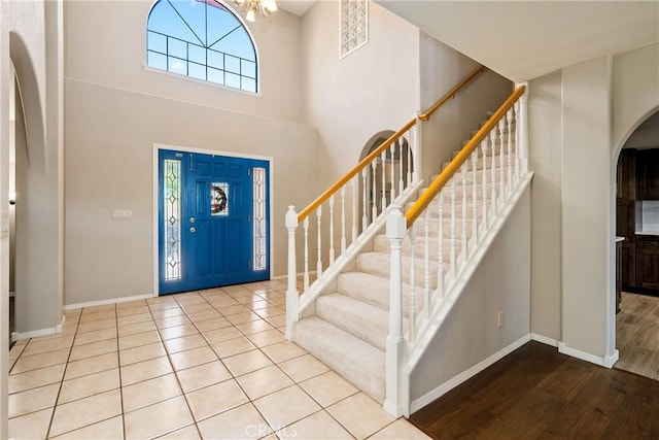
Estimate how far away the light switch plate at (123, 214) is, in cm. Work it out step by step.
Endpoints: (111, 214), (132, 214)
True span ≈ 28.1 cm
Span in pixels = 132 − 111 = 21 px
Focal length ≈ 310 px
Distance from the camera = focal length × true span / span in pixels = 310 × 28.1 / 21 = 414.8 cm
